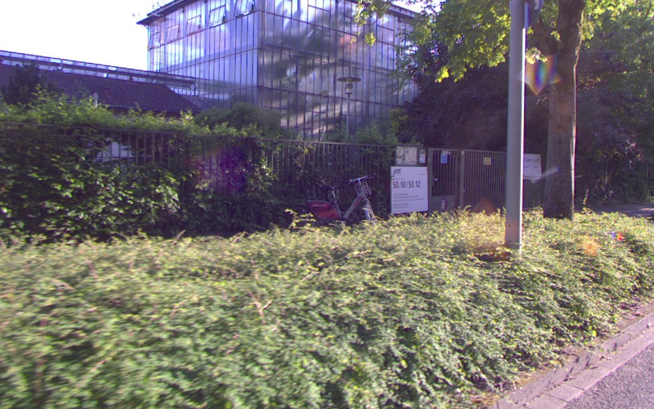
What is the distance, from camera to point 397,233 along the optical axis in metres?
5.17

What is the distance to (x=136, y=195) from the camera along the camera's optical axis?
7.23 m

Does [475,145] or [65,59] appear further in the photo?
[65,59]

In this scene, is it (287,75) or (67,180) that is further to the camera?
(287,75)

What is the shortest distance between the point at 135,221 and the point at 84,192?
3.83 feet

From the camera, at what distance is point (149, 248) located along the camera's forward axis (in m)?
7.35

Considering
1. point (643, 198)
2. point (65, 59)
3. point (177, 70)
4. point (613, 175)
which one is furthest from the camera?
point (177, 70)

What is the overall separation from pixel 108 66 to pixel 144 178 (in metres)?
24.4

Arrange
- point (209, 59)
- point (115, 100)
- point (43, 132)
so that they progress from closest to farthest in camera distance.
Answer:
point (43, 132), point (115, 100), point (209, 59)

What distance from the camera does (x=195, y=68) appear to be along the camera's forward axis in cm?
3225

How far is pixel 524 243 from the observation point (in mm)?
5788

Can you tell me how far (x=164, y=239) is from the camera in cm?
753

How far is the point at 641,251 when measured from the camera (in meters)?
6.46

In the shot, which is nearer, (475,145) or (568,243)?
(568,243)

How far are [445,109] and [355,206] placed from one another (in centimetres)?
1055

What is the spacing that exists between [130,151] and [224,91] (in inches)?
924

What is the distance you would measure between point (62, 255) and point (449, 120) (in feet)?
43.8

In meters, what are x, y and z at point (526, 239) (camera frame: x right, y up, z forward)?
(2.27, -0.37, 5.88)

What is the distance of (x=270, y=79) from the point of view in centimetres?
2764

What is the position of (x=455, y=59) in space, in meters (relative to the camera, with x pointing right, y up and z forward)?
(1.98, 2.16, 7.71)

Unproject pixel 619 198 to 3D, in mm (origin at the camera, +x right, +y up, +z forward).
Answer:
(11461, 268, 20218)

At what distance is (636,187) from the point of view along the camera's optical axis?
844 inches

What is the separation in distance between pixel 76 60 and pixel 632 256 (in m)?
28.1
